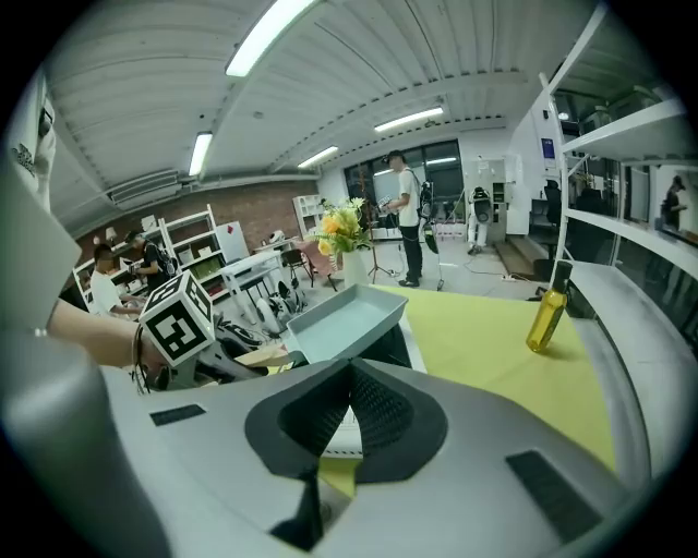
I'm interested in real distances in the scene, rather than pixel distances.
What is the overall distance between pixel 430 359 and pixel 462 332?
0.417 ft

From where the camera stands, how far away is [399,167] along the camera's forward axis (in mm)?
1651

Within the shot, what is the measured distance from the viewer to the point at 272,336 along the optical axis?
5.613 feet

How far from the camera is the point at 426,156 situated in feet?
11.40

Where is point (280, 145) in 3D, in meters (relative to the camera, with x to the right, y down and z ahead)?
(-1.479, -2.865, 2.820)

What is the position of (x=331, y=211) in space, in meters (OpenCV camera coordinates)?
(-0.052, -0.186, 0.437)

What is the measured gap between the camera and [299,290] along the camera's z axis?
213.0 centimetres

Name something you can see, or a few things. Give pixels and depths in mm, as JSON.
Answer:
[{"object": "pan", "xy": [346, 319], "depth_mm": 351}]

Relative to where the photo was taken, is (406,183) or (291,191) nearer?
(406,183)

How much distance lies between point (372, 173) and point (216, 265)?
4.82 metres

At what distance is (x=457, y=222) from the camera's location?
11.677 ft

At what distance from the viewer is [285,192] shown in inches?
176.56

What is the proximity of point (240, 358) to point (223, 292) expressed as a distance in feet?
12.31

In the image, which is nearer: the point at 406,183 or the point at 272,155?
the point at 406,183

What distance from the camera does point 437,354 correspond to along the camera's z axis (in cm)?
33.8

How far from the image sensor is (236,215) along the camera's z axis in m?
3.53

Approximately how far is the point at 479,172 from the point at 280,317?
4.51 metres

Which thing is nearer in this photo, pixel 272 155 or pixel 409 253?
pixel 409 253
